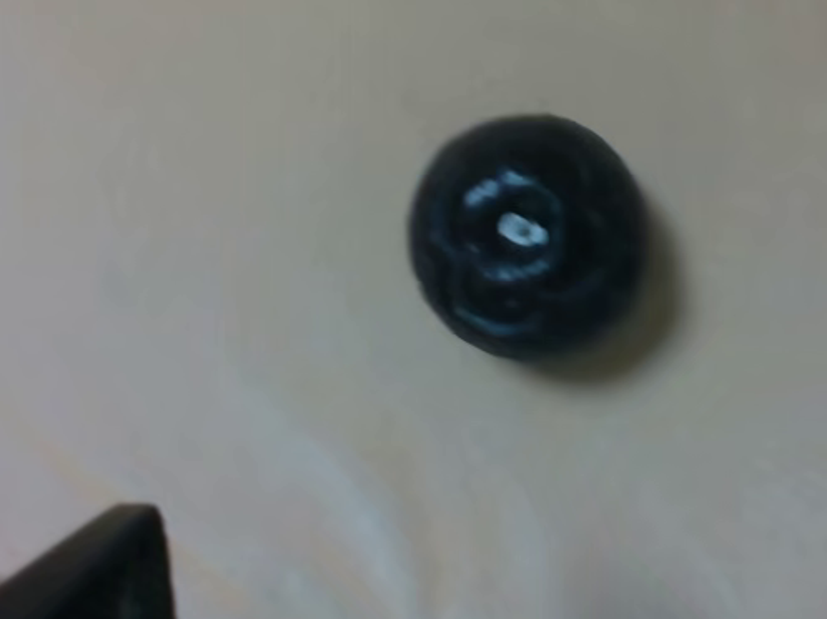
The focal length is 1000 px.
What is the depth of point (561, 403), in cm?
27.5
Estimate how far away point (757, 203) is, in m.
0.269
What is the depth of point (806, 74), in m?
0.266
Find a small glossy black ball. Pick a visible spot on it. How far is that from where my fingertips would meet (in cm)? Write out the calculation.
Where the fingertips would meet: pixel (557, 571), depth ≈ 12.0 cm
Small glossy black ball: pixel (528, 232), depth ≈ 22.3 cm
Forward = object depth − fingertip depth = 22.3 − 12.0 = 10.3 cm
Right of the fingertips ≈ -0.3 cm
Down from the fingertips ≈ -4.9 cm
Distance = √(forward² + right² + down²) = √(10.3² + (-0.3)² + (-4.9)²) = 11.4 cm
